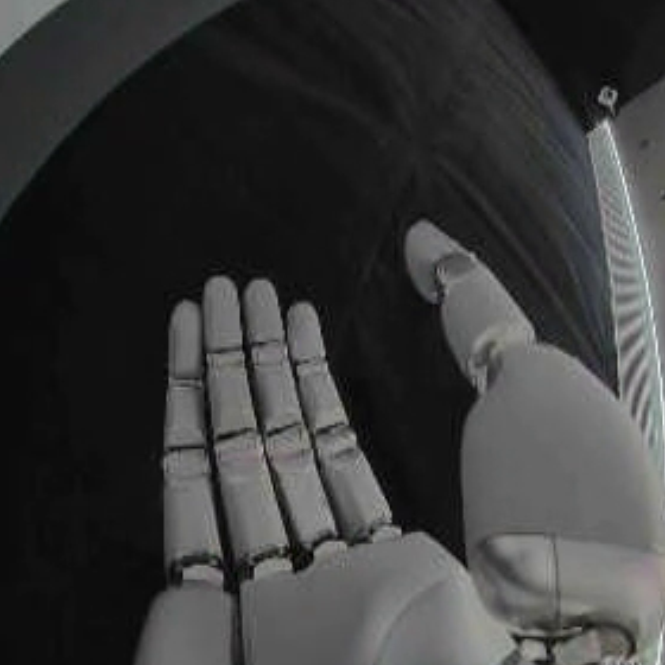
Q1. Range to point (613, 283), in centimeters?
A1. 141.1 centimeters

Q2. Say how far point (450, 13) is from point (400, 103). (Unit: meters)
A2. 0.929 meters

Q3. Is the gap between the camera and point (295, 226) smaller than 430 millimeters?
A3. no

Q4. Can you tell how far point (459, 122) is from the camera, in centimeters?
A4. 103.0 centimeters

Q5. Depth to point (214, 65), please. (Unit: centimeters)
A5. 62.5 centimeters

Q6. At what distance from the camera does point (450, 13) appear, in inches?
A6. 50.3 inches

